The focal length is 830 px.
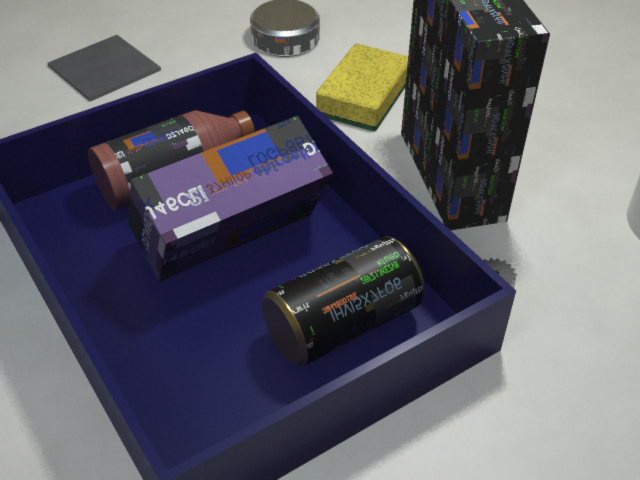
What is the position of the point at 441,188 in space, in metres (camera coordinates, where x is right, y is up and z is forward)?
(0.116, 0.049, 0.789)

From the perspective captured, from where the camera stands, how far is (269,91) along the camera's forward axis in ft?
2.845

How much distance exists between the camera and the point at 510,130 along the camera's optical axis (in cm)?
71.9

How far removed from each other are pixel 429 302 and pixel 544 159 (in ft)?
0.803

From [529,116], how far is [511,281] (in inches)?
5.66

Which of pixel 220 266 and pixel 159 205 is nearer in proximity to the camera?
pixel 159 205

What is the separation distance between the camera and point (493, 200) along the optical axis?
77.6cm

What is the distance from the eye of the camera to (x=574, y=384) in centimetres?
66.8

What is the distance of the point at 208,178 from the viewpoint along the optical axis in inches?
27.41

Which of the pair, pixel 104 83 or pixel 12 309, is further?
pixel 104 83

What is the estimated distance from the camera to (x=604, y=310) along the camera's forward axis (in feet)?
2.373

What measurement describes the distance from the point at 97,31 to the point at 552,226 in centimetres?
61.4

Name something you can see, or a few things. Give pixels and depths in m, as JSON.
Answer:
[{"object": "sponge", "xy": [363, 87], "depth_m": 0.905}, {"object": "bottle", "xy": [160, 149], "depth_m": 0.782}]

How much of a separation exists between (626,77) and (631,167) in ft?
0.556

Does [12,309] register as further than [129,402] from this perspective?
Yes

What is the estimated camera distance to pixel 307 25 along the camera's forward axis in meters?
0.990

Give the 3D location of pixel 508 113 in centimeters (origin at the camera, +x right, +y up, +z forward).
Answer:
(16.0, 10.8, 70.4)

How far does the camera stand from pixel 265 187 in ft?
2.314
